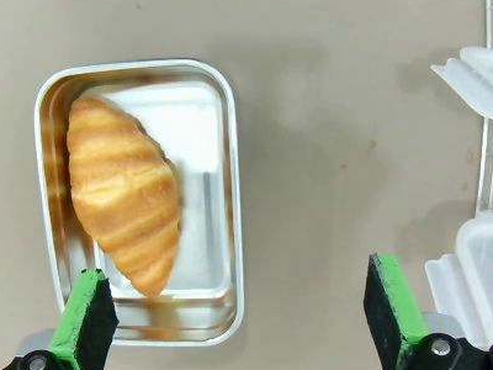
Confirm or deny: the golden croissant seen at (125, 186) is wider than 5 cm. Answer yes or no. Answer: Yes
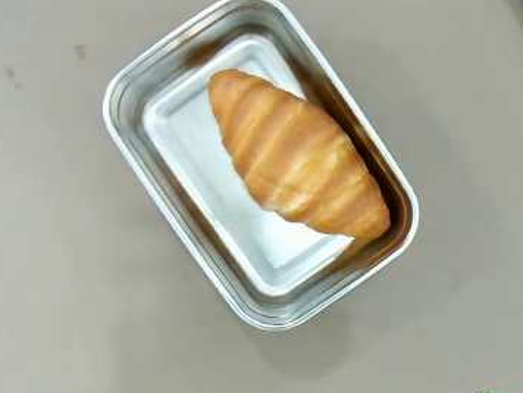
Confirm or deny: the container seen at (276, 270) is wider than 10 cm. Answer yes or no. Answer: Yes
